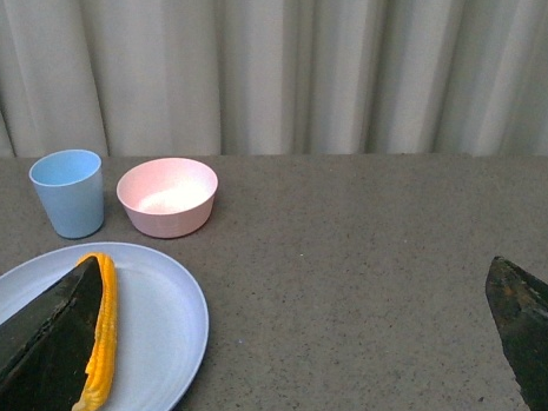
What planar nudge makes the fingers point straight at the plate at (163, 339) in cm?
8.0cm to the left and 26.6cm down
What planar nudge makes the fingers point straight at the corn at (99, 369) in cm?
12.0cm to the left and 24.4cm down
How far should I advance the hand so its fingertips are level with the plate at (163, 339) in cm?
19.9cm
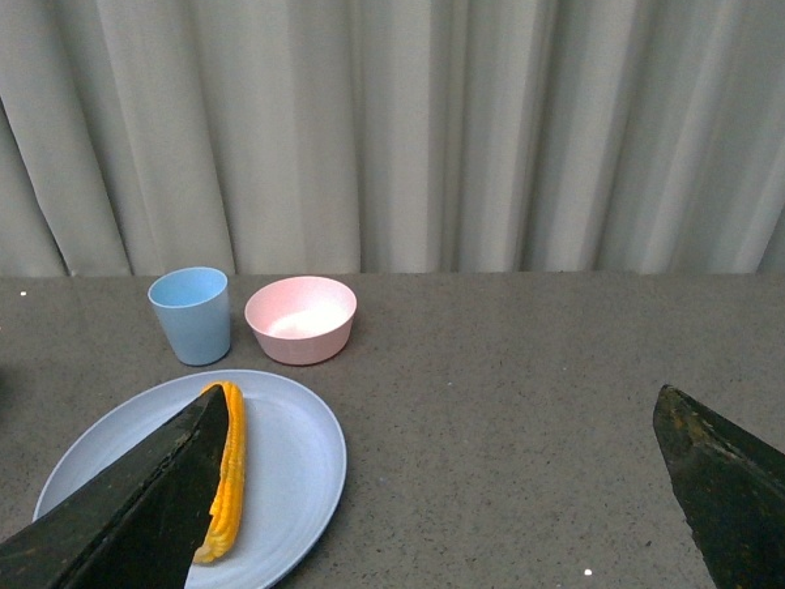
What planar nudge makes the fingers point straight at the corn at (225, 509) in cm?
12.0cm to the left and 24.5cm down
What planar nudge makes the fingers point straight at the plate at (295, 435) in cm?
8.7cm to the left and 26.6cm down
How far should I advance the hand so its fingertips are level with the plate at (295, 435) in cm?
24.1cm
